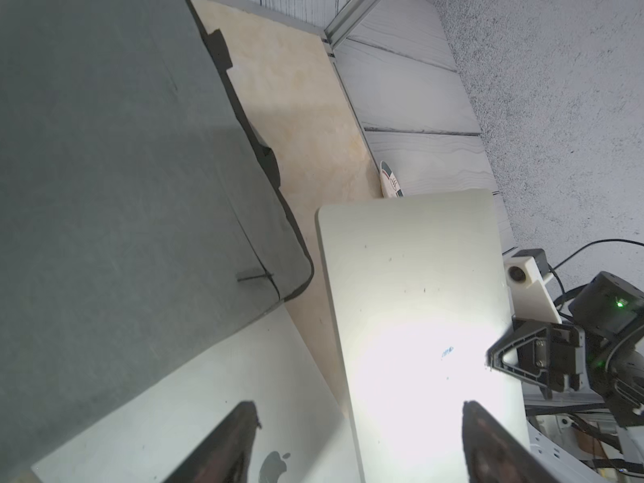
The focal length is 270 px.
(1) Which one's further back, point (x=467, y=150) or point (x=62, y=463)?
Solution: point (x=467, y=150)
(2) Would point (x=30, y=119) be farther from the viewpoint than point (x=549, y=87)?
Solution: no
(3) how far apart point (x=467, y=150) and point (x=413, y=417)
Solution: around 560 mm
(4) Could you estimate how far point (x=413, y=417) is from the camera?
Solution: around 221 mm
